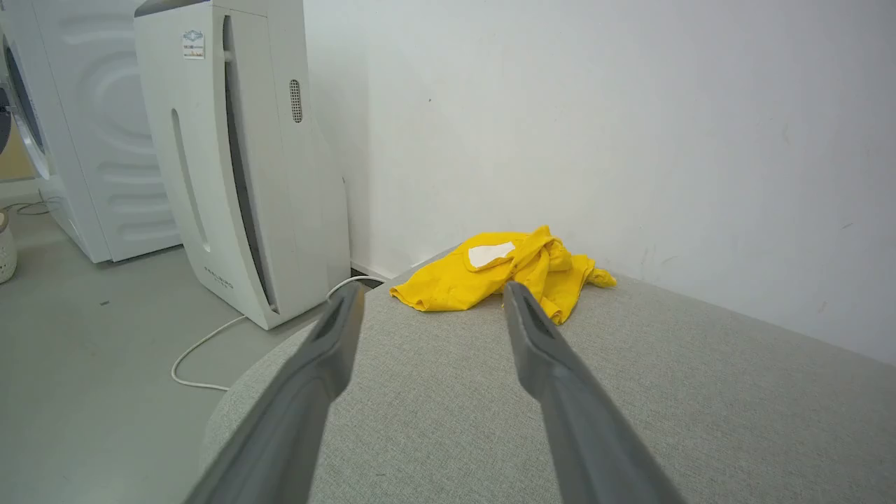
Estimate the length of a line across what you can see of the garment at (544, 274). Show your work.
True size: about 24.8 cm
Edges: (430, 263), (615, 281)
Size in the image = sqrt((615 - 430)^2 + (281 - 263)^2) = 186 px
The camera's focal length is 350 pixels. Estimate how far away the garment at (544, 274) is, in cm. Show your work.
Distance = focal length * true size / size in the image = 350 * 24.8 / 186 = 46.7 cm
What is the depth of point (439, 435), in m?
0.26
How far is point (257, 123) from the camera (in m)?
0.70
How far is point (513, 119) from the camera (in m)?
0.70
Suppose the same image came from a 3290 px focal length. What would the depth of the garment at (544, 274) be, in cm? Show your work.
Distance = focal length * true size / size in the image = 3290 * 24.8 / 186 = 438.7 cm
